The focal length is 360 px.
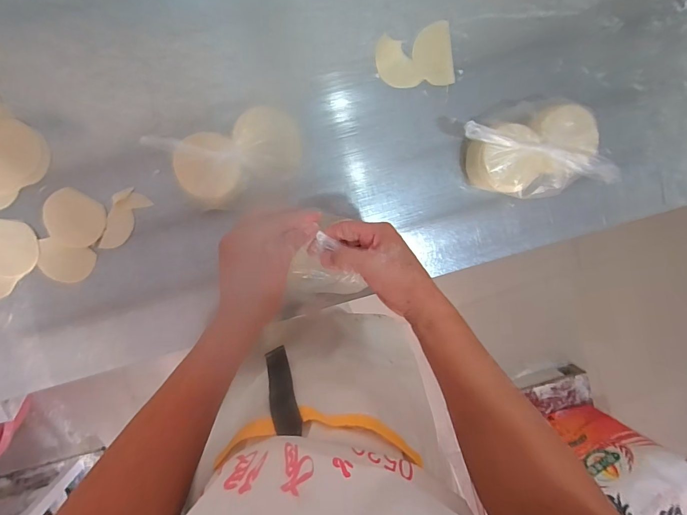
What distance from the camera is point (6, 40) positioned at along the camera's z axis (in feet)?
1.51

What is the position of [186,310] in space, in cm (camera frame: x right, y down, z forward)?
(-23.9, 7.9, 53.9)

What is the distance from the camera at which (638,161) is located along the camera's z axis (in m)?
0.59

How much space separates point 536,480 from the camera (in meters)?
0.32

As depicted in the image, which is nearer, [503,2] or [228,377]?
[228,377]

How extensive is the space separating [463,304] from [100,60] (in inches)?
63.14

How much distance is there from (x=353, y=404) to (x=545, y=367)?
1535 mm

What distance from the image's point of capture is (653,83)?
1.859 ft

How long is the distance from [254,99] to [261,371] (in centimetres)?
41.1

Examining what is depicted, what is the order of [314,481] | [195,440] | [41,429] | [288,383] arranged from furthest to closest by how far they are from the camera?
[41,429], [288,383], [195,440], [314,481]

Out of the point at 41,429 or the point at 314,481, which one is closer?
the point at 314,481

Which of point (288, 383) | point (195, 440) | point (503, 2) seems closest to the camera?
point (195, 440)

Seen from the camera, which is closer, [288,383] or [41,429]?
[288,383]

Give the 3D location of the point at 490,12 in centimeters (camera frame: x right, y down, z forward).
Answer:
(20.9, -34.9, 51.9)

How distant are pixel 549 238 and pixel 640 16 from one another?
1.131ft

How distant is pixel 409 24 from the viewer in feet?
1.70

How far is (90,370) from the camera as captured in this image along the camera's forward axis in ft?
1.77

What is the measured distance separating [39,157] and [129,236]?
16.4cm

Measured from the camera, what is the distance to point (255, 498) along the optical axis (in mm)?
247

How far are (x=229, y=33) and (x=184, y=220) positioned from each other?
0.27 metres

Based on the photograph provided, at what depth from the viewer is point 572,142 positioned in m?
0.51

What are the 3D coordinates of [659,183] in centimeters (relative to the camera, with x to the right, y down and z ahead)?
(50.5, -11.9, 60.1)

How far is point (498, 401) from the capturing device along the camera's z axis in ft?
1.12
